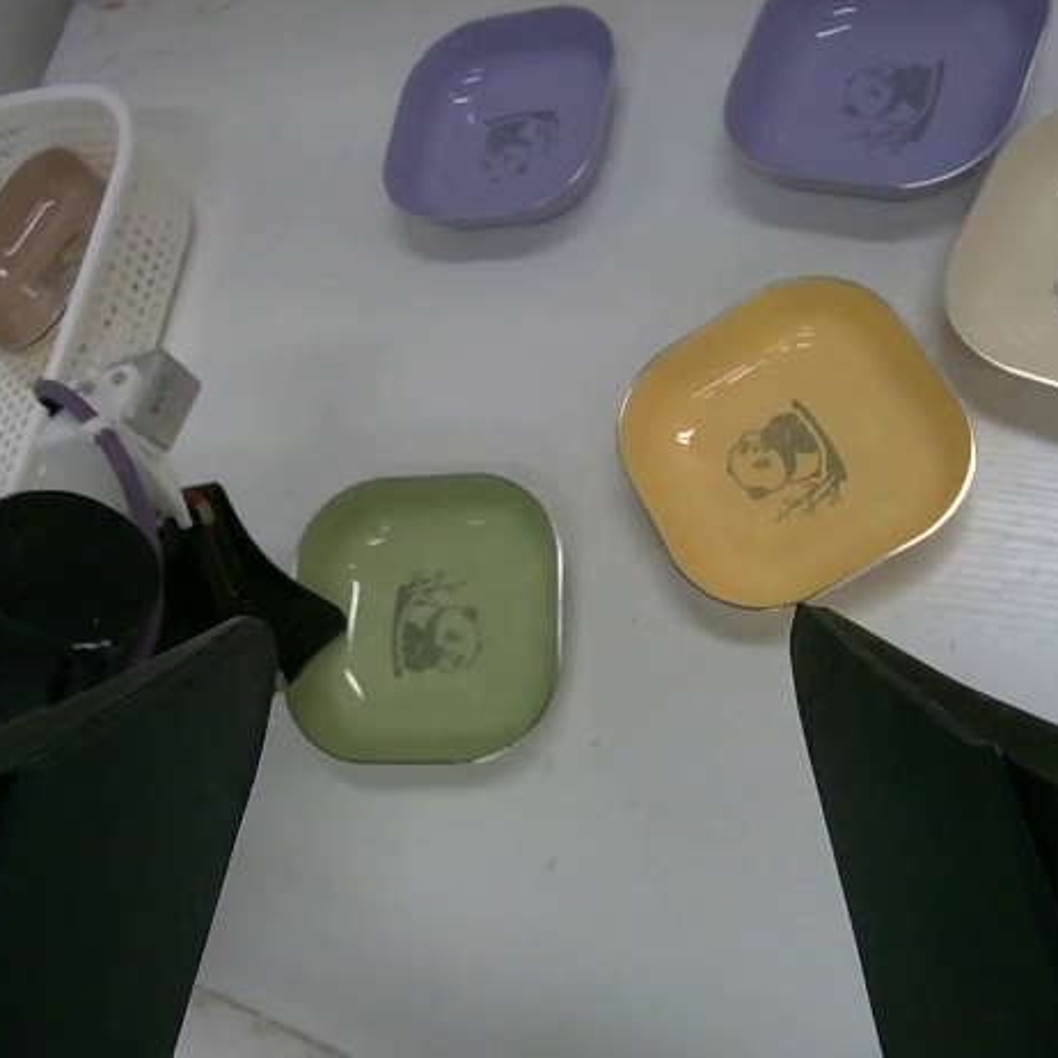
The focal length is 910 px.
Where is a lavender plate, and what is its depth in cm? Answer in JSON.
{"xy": [882, 72], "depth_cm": 47.7}
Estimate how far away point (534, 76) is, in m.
0.55
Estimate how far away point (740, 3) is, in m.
0.53
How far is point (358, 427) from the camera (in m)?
0.55
